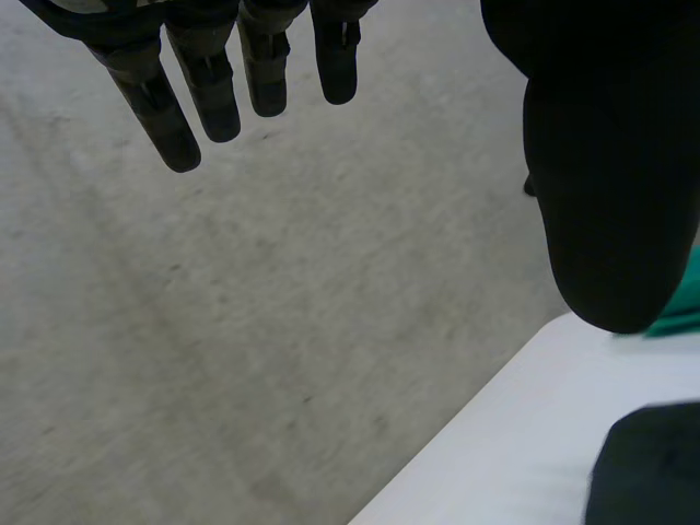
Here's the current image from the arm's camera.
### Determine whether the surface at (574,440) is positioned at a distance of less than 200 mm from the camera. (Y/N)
N

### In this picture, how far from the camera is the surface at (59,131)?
590 mm

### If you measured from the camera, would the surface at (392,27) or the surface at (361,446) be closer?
the surface at (361,446)

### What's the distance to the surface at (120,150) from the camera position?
617 mm

